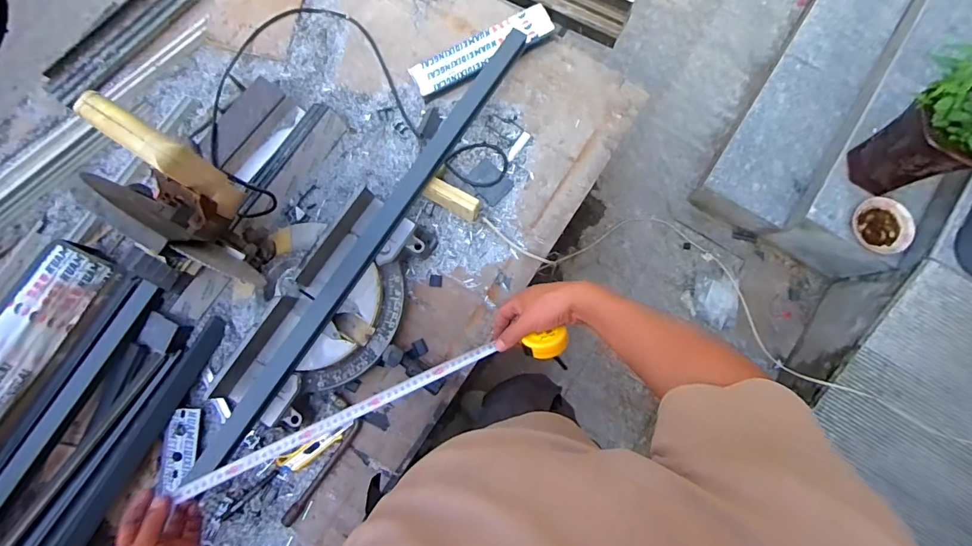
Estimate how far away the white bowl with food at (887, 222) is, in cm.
134.2
